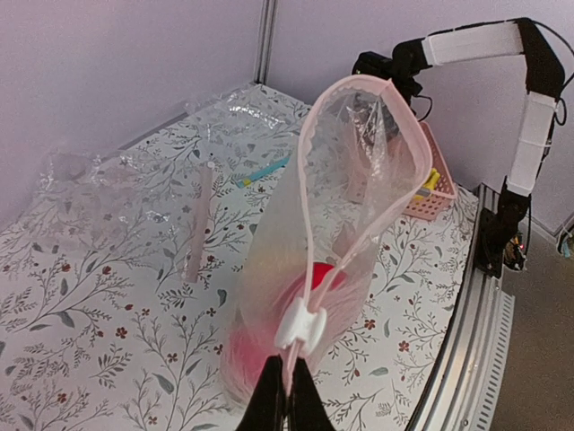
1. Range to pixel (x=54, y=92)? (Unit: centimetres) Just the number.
40.6
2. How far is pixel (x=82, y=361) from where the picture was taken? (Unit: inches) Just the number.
12.1
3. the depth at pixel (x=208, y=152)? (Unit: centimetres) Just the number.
61.9
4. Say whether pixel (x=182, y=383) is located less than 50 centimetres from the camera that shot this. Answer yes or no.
yes
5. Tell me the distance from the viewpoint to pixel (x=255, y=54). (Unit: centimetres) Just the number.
84.3
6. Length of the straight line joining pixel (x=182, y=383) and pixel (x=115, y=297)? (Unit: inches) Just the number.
6.2
